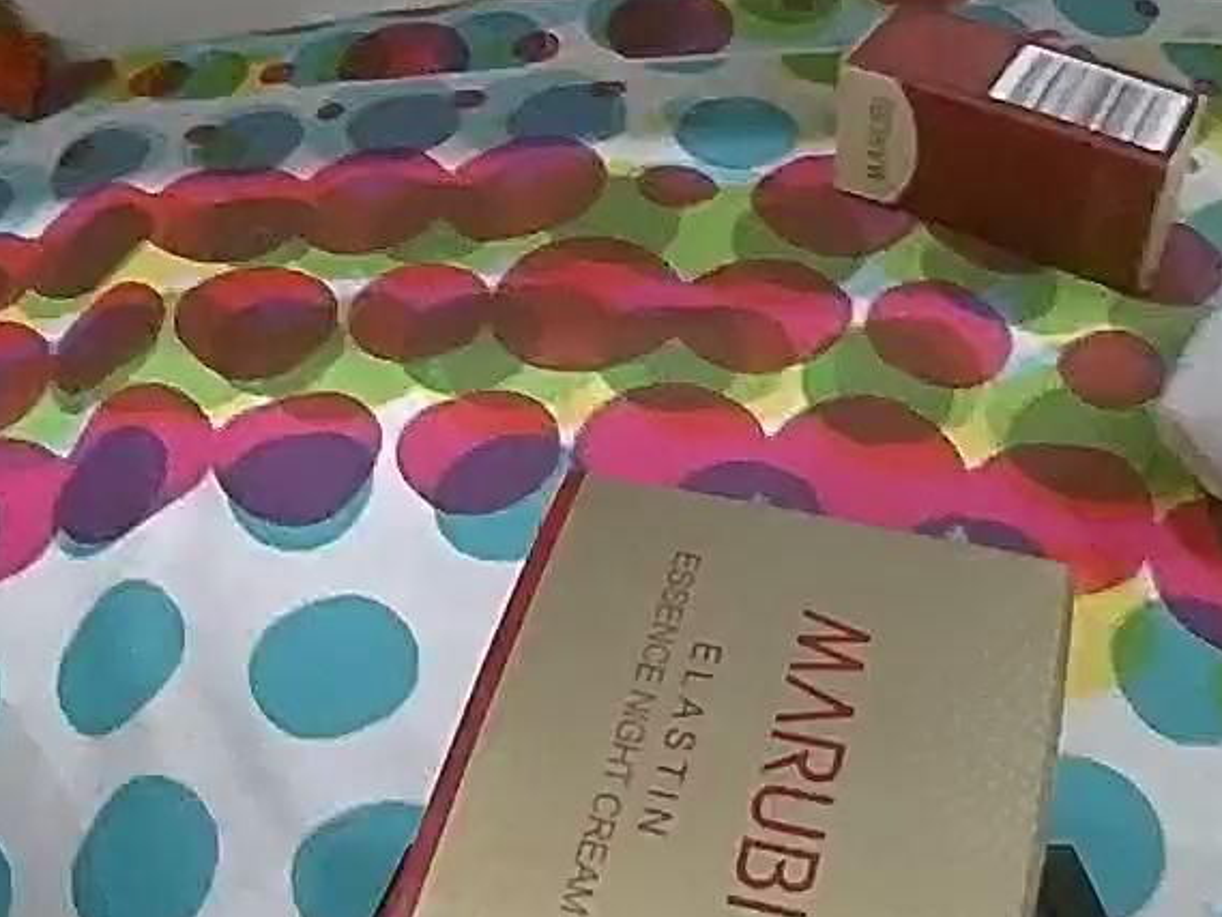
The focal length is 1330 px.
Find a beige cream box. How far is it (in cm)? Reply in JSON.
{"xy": [718, 881], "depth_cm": 8.4}
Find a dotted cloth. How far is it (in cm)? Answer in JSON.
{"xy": [144, 434], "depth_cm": 20.7}
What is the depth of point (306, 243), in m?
0.240
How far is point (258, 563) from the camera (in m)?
0.192
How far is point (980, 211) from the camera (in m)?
0.234
